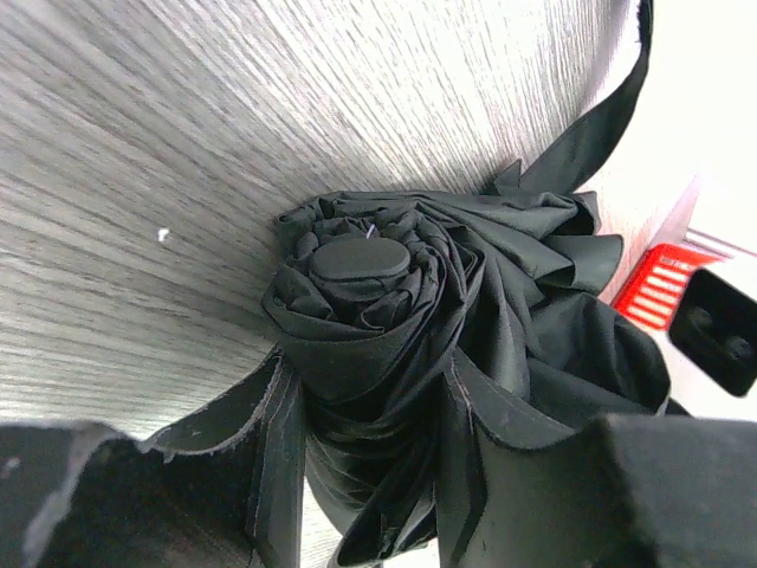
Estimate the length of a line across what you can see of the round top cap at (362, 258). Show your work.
Real span: about 2.4 cm
Opposite edges: (311, 258), (409, 258)
Apparent span = 409 - 311 = 98 px
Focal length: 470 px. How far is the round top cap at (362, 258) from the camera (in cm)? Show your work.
Distance = focal length * real span / apparent span = 470 * 2.4 / 98 = 11.5 cm
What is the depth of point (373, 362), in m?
0.105
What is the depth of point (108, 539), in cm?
3.8
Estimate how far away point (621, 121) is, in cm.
23.1
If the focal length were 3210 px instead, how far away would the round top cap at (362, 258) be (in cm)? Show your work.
Distance = focal length * real span / apparent span = 3210 * 2.4 / 98 = 78.6 cm
